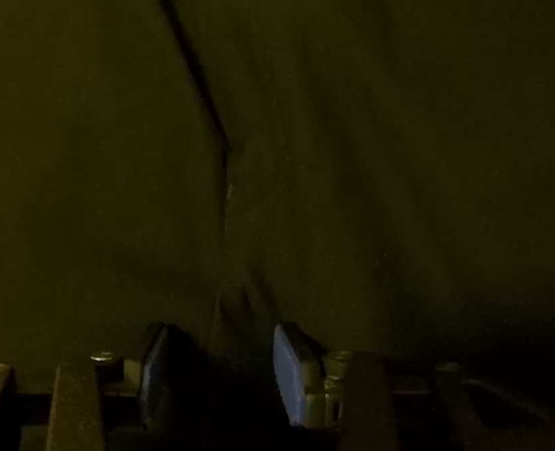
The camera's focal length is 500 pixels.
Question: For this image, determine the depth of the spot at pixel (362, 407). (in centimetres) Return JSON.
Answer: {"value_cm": 8}

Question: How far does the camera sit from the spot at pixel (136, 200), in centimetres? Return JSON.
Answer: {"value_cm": 19}

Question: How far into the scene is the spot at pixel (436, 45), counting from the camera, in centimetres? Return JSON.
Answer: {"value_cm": 19}

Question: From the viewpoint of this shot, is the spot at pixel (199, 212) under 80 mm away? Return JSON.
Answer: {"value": false}

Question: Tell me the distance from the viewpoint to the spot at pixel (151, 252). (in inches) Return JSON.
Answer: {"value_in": 7}

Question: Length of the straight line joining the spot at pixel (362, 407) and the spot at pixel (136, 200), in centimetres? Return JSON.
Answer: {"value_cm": 14}

